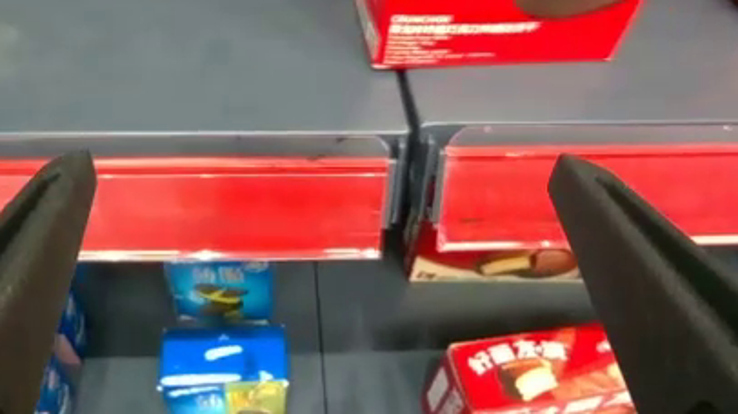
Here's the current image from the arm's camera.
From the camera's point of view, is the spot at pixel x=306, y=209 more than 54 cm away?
No

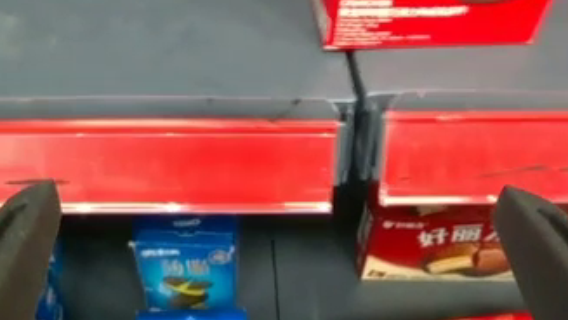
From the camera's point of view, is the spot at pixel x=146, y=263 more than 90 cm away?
No

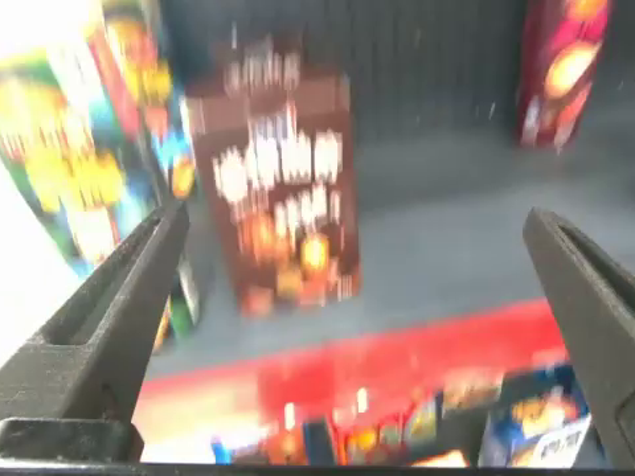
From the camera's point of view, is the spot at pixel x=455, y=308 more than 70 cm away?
No

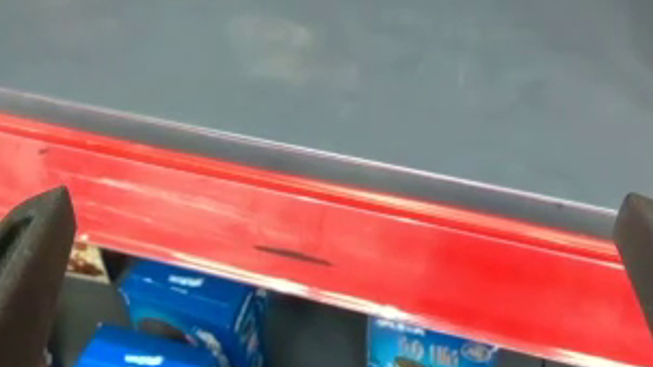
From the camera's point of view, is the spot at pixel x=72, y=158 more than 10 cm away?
Yes

